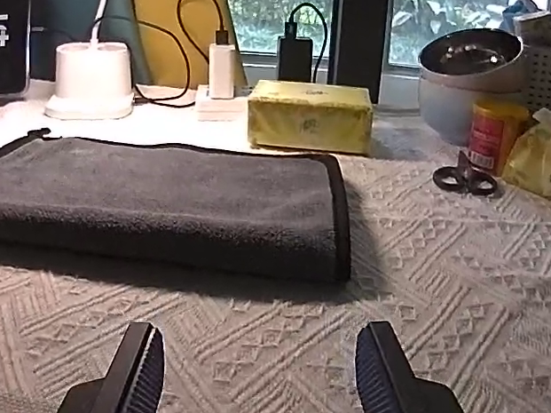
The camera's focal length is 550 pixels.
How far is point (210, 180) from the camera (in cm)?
43.0
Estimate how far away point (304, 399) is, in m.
0.231
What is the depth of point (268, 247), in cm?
31.5
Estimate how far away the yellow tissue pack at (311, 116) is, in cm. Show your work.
Real size ≈ 12.0 cm
Opposite edges: (247, 112), (372, 121)
Size in the image = sqrt((372 - 247)^2 + (121 - 112)^2) = 125 px
Distance from the camera = focal length * real size / size in the image = 550 * 12.0 / 125 = 52.8 cm
